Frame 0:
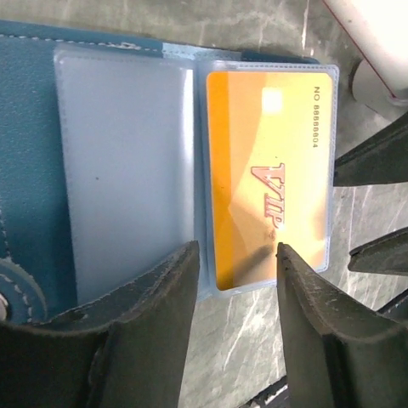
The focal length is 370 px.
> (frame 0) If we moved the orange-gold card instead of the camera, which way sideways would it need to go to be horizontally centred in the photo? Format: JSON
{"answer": "left"}
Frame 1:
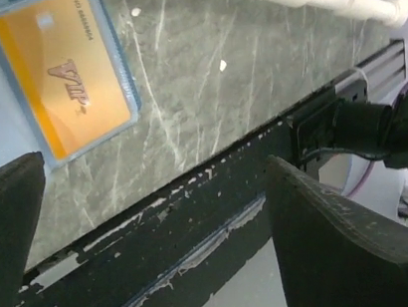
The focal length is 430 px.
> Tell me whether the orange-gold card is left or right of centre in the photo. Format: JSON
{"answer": "left"}
